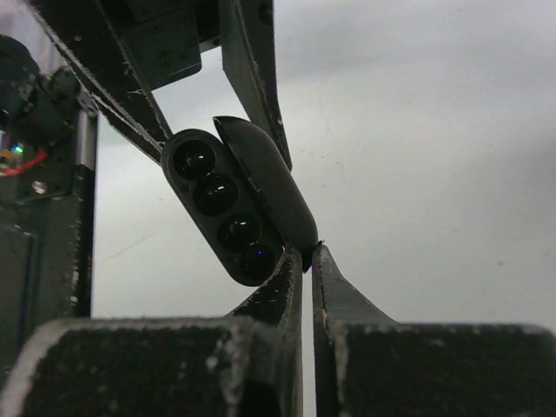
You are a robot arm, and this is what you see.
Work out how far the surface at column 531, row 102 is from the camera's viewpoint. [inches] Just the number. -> 17.4
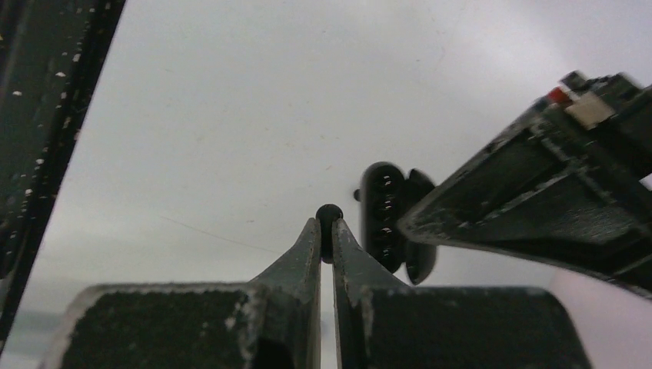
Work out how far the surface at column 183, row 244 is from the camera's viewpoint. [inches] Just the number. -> 14.6
